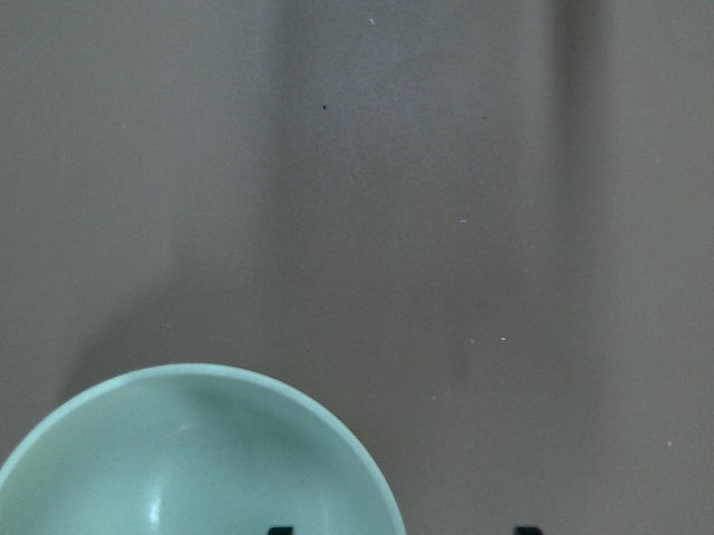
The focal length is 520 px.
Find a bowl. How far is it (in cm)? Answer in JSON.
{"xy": [176, 448], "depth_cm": 20.2}
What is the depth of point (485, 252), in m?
0.221
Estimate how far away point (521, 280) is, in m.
0.220
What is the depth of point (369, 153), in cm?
22.2
